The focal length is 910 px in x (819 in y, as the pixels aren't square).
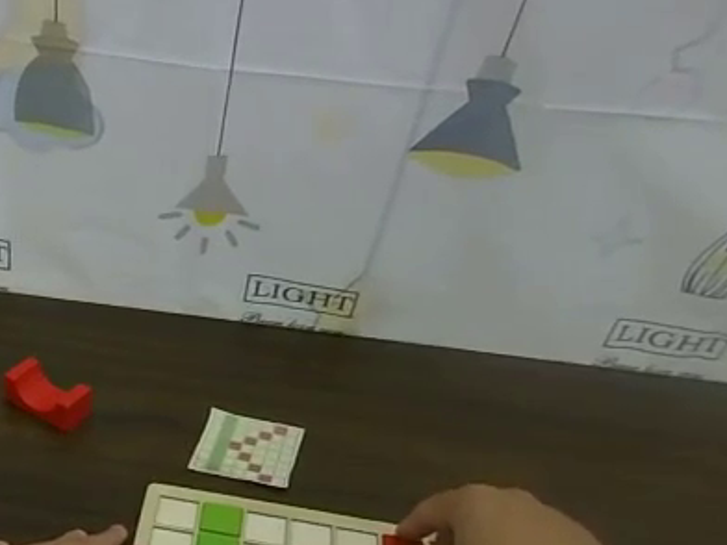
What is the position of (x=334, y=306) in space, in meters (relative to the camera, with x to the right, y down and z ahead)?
(-0.024, 0.031, 0.781)

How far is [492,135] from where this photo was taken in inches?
26.52

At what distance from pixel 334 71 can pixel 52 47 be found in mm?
199

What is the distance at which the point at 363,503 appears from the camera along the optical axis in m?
0.623

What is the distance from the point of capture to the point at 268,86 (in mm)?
652

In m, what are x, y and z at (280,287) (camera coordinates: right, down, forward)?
(-0.068, 0.013, 0.774)

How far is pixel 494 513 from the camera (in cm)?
49.4

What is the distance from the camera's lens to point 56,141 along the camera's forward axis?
2.217ft

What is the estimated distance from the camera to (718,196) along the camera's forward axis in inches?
28.08

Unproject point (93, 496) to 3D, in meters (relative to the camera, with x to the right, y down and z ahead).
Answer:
(-0.174, 0.165, 0.576)

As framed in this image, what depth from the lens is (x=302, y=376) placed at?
29.41 inches

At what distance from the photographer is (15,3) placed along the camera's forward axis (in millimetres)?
614

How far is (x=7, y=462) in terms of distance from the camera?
0.595 m
